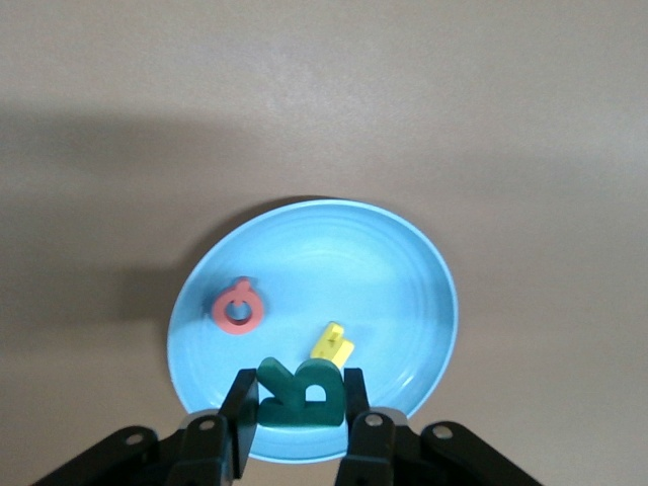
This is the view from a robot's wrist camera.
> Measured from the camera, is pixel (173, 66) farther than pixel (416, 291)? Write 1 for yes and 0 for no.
0
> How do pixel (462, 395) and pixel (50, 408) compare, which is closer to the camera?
pixel (50, 408)
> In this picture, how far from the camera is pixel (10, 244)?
22.1 cm
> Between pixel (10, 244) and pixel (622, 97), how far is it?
41.5 cm
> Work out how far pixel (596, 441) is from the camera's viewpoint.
38.9 cm
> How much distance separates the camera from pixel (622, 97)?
28.4 cm
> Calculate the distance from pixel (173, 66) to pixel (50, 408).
23.0 cm
